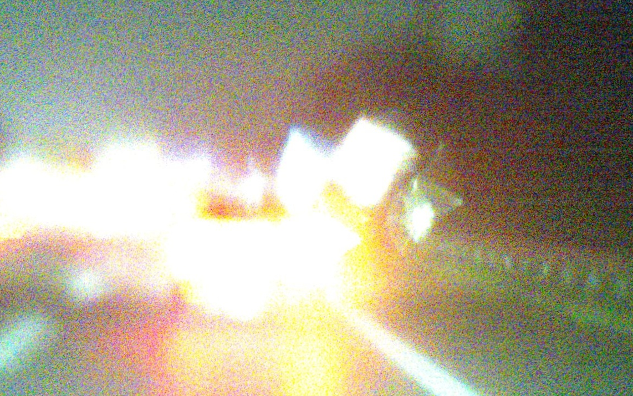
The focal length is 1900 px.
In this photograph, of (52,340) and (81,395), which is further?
(52,340)

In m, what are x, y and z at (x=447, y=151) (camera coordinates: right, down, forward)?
(4.55, -1.59, 66.37)

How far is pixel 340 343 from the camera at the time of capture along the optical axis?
1988 cm

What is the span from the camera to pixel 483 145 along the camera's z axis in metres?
66.2

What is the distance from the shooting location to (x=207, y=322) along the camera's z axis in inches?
781

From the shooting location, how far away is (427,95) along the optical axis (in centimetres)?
6628

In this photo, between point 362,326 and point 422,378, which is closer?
point 422,378

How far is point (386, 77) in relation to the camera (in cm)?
6642

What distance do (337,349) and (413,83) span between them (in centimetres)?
4673

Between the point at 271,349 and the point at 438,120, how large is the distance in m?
47.2

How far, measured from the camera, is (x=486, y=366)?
17045 mm

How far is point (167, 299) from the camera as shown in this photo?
65.1ft

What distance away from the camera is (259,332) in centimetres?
1992

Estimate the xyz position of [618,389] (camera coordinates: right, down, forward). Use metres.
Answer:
(2.37, 1.49, 15.03)

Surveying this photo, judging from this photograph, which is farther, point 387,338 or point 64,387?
point 387,338

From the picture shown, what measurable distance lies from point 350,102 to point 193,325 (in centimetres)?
4694

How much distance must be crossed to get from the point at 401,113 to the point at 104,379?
51130 millimetres

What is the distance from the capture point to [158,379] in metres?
15.0

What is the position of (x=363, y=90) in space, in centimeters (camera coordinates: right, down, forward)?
(162, -372, 6632)

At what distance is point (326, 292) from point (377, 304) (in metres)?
0.56

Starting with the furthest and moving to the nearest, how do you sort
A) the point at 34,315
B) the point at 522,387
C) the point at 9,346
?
the point at 34,315 > the point at 9,346 > the point at 522,387

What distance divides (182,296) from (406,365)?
342cm

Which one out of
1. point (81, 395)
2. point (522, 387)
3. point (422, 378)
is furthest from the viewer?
point (422, 378)
